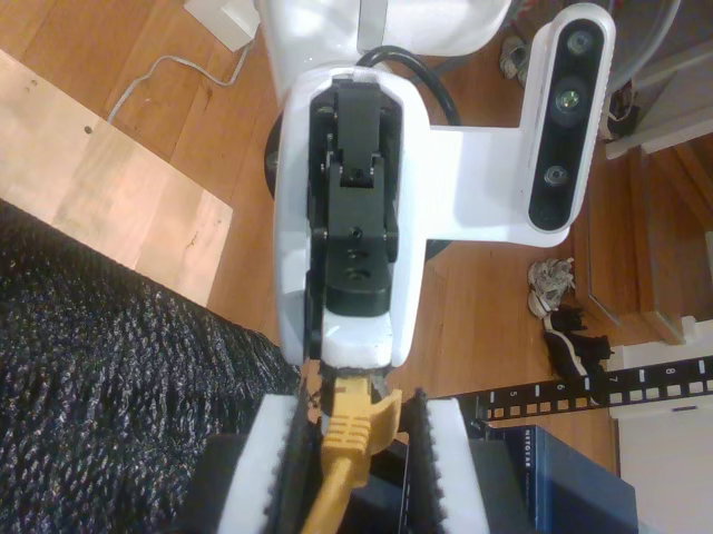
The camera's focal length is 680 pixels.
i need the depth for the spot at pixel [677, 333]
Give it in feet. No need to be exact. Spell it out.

ten feet

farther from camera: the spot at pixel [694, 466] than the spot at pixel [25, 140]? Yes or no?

yes

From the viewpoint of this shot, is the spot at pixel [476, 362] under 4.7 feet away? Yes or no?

no

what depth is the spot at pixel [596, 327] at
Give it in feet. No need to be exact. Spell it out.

ten feet

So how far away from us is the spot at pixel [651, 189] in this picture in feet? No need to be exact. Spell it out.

eleven feet

